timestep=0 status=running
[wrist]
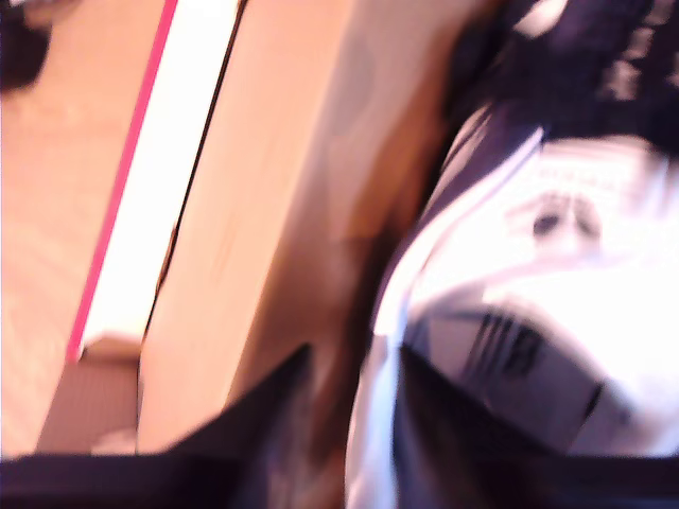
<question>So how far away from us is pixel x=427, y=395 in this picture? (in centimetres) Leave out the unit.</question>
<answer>10.0</answer>
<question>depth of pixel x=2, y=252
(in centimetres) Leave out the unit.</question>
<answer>44.1</answer>
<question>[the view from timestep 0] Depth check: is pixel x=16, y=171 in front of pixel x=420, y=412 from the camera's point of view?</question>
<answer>no</answer>
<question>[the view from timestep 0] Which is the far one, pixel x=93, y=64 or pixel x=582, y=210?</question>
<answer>pixel x=93, y=64</answer>
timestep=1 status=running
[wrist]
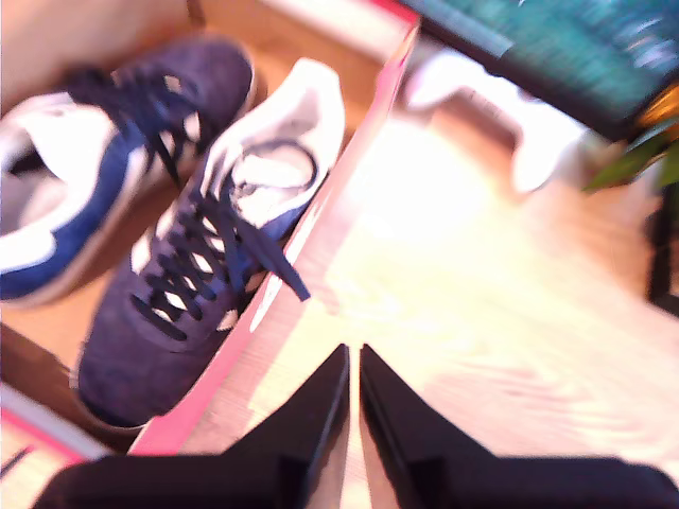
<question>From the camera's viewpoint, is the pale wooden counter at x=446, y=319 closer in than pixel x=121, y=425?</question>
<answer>no</answer>
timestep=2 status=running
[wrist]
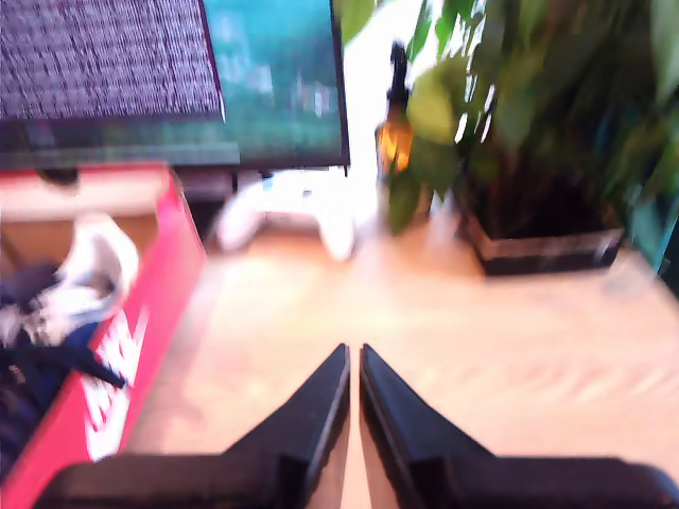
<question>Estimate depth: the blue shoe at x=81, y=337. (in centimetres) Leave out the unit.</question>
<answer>31.4</answer>
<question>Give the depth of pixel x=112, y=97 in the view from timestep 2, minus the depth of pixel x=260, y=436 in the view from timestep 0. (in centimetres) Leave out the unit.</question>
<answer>33.2</answer>
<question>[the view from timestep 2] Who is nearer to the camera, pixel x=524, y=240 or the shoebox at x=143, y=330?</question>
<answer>shoebox at x=143, y=330</answer>
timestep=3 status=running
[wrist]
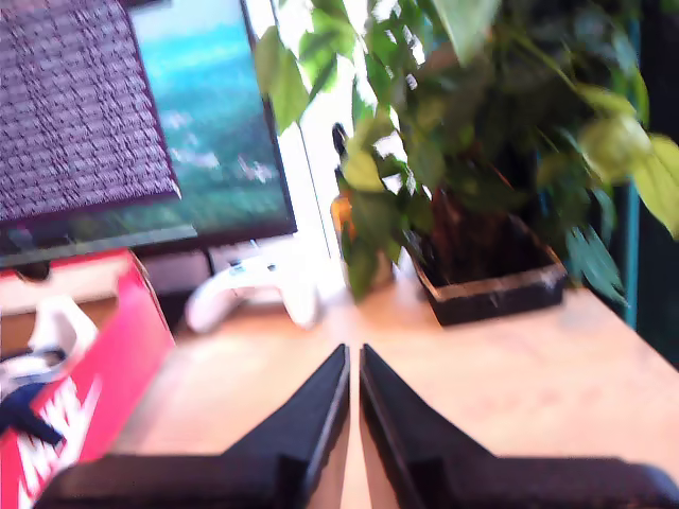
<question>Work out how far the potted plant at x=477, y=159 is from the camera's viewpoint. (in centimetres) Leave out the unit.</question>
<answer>41.8</answer>
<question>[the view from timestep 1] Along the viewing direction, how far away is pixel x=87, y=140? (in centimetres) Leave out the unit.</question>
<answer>29.4</answer>
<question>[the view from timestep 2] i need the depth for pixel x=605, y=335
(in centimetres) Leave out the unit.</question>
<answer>39.3</answer>
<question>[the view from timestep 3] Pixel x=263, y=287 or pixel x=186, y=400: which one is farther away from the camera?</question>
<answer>pixel x=263, y=287</answer>
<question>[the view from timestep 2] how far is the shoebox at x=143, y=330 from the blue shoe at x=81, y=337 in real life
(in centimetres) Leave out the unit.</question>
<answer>6.1</answer>
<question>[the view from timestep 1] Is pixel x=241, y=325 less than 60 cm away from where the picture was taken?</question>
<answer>yes</answer>
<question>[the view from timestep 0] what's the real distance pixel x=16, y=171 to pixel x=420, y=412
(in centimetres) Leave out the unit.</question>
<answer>48.4</answer>
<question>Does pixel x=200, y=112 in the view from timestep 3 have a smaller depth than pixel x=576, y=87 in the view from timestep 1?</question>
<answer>no</answer>
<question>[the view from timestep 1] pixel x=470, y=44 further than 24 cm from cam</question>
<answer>yes</answer>
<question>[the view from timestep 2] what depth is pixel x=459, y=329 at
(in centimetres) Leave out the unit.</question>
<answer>41.2</answer>
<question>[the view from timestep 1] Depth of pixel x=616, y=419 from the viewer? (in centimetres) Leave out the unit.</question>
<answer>38.4</answer>
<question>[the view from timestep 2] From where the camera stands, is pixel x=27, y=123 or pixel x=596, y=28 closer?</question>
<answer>pixel x=596, y=28</answer>
